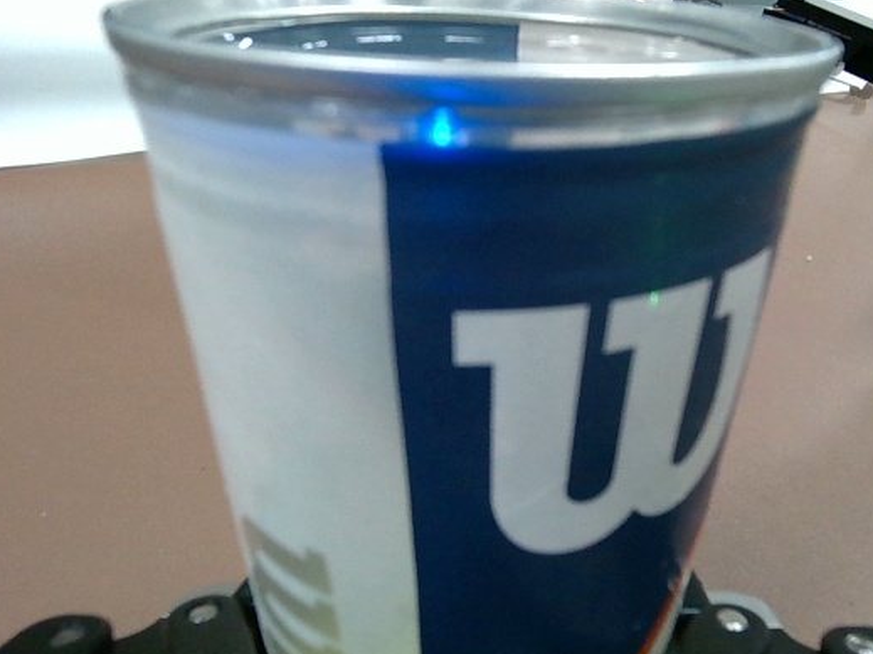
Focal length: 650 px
[request] Which side of the fingers is the can located at (486, 365) on, and how far over? A rough figure will do.
[reply] Right by 7mm
[request] vertical offset of the can located at (486, 365) from the tool axis in the gripper's own frame? A rough figure will do.
[reply] Up by 66mm
